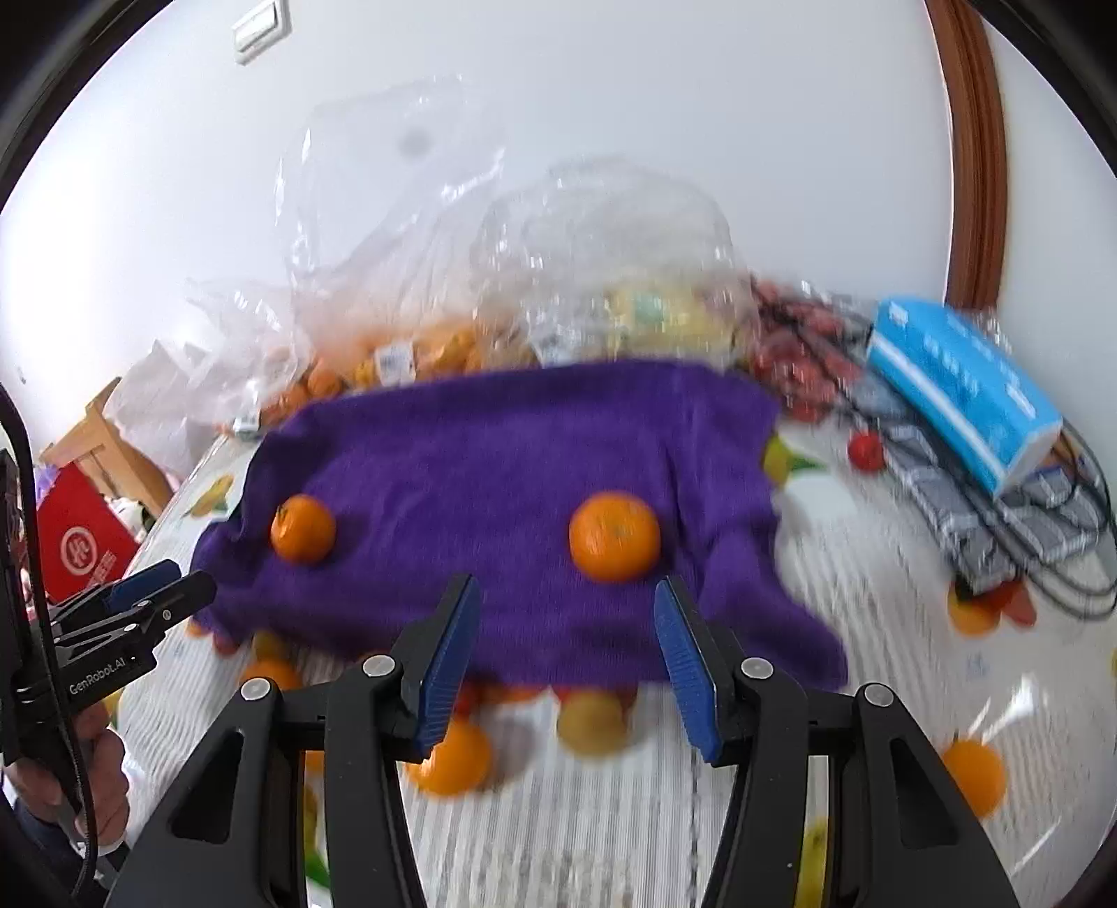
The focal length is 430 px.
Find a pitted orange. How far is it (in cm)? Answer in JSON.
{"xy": [615, 536], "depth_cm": 18.8}
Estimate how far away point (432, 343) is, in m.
0.37
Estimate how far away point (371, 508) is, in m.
0.27
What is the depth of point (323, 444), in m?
0.33
